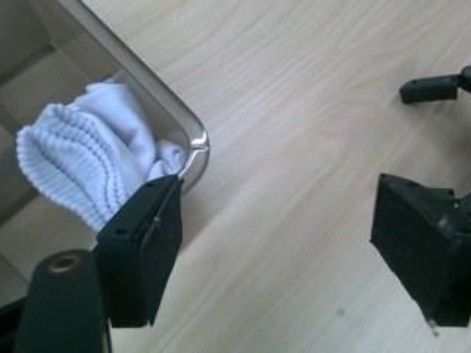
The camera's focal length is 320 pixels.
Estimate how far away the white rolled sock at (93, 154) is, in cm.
15.0
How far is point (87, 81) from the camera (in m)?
0.226
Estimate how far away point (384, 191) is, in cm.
9.4
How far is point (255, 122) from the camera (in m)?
0.242
